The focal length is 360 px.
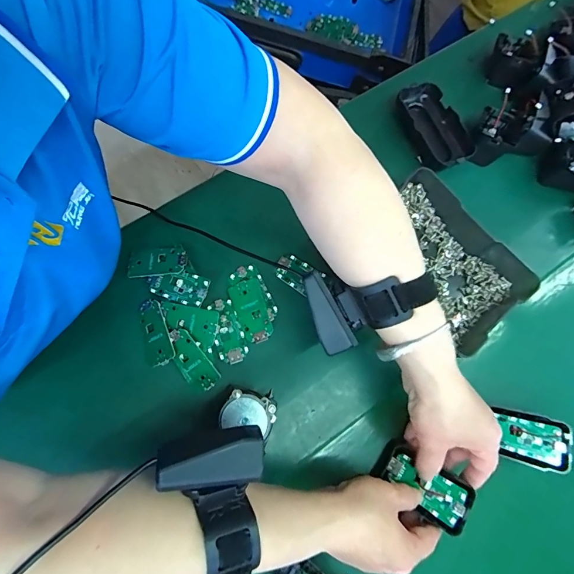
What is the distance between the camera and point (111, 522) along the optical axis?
208mm

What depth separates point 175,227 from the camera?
15.02 inches

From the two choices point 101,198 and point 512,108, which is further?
point 512,108

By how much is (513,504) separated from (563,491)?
0.083m

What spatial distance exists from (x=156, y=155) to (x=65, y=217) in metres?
0.999

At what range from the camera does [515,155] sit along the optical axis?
45.7 centimetres

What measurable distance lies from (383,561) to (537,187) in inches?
16.78

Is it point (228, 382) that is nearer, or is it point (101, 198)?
point (101, 198)

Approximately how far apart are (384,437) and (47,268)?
1.103 ft

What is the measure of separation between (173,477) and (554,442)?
1.094ft

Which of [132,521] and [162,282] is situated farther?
[162,282]

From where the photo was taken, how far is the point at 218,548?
0.223 m

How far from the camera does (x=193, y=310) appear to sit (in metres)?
0.344

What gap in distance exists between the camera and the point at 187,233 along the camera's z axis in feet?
1.254

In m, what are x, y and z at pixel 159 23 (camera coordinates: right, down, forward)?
(-0.067, -0.138, 0.181)

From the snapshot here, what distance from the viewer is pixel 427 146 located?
42.8 cm

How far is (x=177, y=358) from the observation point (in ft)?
1.122

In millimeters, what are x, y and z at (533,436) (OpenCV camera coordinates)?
(222, 135, 356)

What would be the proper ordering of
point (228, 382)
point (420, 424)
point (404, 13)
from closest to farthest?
point (420, 424) < point (228, 382) < point (404, 13)

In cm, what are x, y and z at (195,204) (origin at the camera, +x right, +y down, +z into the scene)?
(-10.2, -9.1, 38.7)

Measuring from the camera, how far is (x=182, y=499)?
0.781ft

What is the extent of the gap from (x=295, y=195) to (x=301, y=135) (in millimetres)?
46

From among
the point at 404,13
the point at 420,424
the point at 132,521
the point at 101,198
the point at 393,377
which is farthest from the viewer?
the point at 404,13
